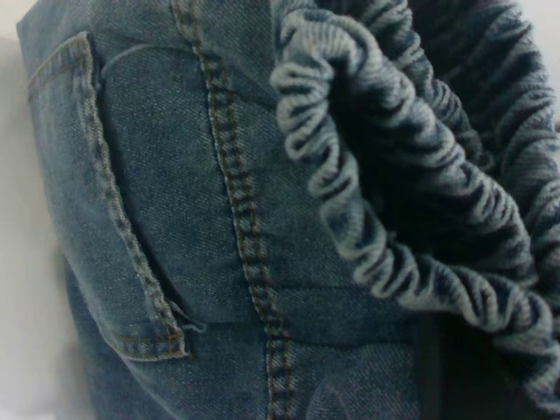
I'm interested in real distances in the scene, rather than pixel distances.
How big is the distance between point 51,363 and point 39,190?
0.318 ft

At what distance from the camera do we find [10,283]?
0.287 m

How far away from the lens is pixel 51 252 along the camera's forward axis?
30.6 cm

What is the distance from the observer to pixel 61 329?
306 mm

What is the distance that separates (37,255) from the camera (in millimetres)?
299

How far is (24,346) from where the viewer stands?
0.290 m

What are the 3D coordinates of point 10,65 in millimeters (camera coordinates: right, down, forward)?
(-151, -83, 297)

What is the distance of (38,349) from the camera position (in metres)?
0.295

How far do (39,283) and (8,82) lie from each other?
11.1cm

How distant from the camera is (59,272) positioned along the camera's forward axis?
308 millimetres

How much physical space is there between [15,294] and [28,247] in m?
0.026

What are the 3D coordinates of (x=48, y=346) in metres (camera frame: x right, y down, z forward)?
(-0.131, 0.072, 0.300)

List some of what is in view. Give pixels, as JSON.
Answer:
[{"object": "ruffled waistband", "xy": [385, 201]}]

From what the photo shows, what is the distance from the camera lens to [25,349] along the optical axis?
0.952ft
